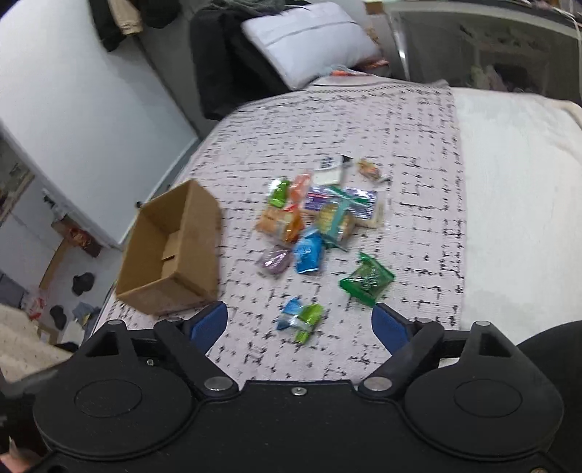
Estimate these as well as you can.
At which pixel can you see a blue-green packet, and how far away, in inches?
x=300, y=319, 11.8 in

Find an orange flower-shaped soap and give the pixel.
I don't see the orange flower-shaped soap anywhere in the frame.

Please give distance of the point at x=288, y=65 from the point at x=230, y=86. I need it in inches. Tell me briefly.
7.2 in or so.

